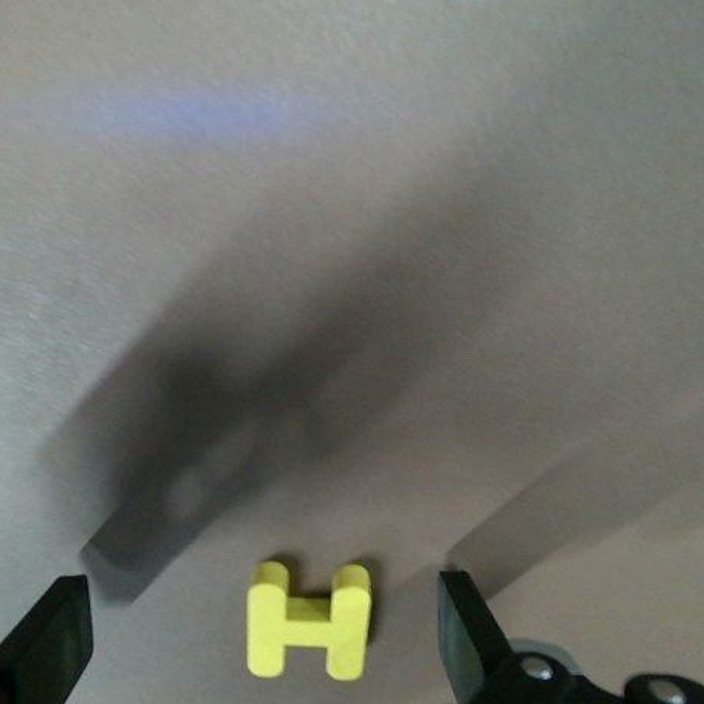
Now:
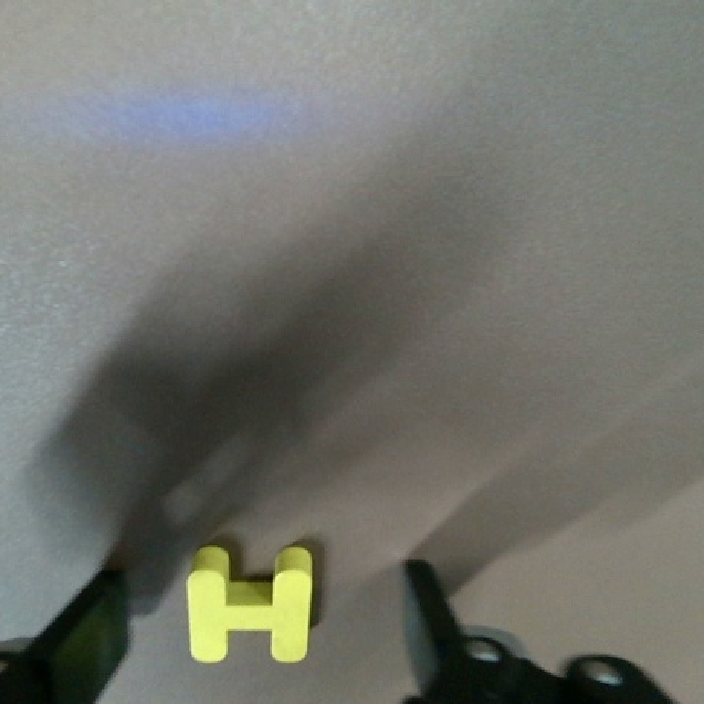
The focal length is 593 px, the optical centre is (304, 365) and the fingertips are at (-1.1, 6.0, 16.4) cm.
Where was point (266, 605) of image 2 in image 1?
[323, 622]
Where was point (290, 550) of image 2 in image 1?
[349, 568]
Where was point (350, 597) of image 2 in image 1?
[402, 613]
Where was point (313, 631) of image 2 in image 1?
[370, 649]
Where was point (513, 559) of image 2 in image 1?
[561, 570]
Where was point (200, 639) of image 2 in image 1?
[258, 653]
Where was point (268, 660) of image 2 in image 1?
[324, 677]
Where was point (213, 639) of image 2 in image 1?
[270, 654]
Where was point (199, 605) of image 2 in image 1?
[258, 619]
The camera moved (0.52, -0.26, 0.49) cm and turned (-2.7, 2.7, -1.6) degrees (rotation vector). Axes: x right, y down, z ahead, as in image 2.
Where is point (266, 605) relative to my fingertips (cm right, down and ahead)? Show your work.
Match in image 1: (323, 622)
Lens distortion: small
Without the rotation = (323, 622) rotated by (2.7, -2.7, 1.6) degrees = (288, 589)
Disparity in x = 288 - 266 = 22 px
Pixels from centre = 288 - 304 = -16 px
Depth = (focal length × move right - pixels from centre × move ahead) / disparity = (593 × 0.52 - (-16) × 0.49) / 22 = (308.36 - (-7.84)) / 22 = 316.2 / 22 = 14.4 cm
Right of the camera = (x - centre x) × depth / focal length = (266 - 304) × 14.4 / 593 = -0.9 cm
Down from the camera = (y - centre y) × depth / focal length = (605 - 365) × 14.4 / 593 = 5.8 cm
Offset = (right, down, depth) - fingertips = (-0.9, 5.8, 14.4) - (-1.1, 6.0, 16.4) = (0.2, -0.2, -2.0) cm
Between the fingers? yes
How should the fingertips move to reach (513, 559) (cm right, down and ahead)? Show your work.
Match in image 1: (561, 570)
Lens distortion: small
Without the rotation = (561, 570) rotated by (2.7, -2.7, 1.6) degrees = (520, 542)
Disparity in y = 542 - 559 = -17 px
Pixels from centre = 542 - 365 = 177 px
Depth = (focal length × move down - pixels from centre × move ahead) / disparity = (593 × (-0.26) - 177 × 0.49) / (-17) = (-154.18 - 86.73) / (-17) = -240.91 / (-17) = 14.2 cm
Right of the camera = (x - centre x) × depth / focal length = (513 - 304) × 14.2 / 593 = 5.0 cm
Down from the camera = (y - centre y) × depth / focal length = (559 - 365) × 14.2 / 593 = 4.6 cm
Offset = (right, down, depth) - fingertips = (5.0, 4.6, 14.2) - (-1.1, 6.0, 16.4) = (6.1, -1.4, -2.2) cm
Between the fingers? no
